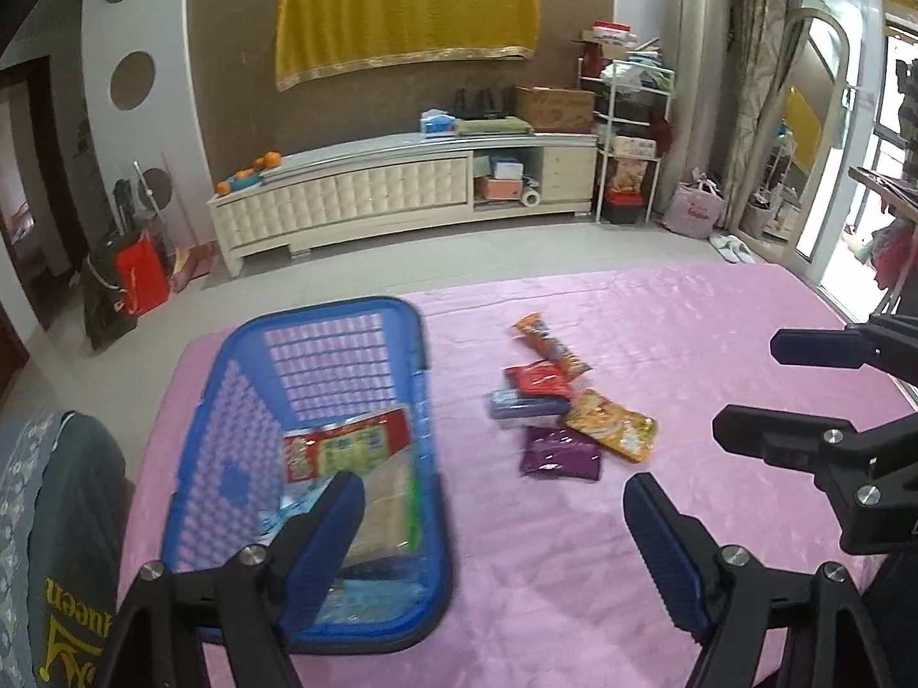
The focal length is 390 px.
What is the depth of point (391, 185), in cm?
139.8
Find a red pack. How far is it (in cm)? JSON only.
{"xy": [540, 378], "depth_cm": 38.6}
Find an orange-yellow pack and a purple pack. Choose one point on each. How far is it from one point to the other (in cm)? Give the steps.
Orange-yellow pack: pixel (613, 423), depth: about 36.7 cm
Purple pack: pixel (559, 455), depth: about 34.6 cm
Offset in the image plane: about 6.3 cm
Depth offset = 36.7 - 34.6 = 2.1 cm
Total distance = sqrt(offset in the image plane^2 + depth offset^2) = sqrt(6.3^2 + 2.1^2) = 6.6 cm
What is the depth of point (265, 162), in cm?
122.2
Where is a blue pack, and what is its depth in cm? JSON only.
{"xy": [521, 404], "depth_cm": 37.3}
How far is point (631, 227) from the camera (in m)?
1.716
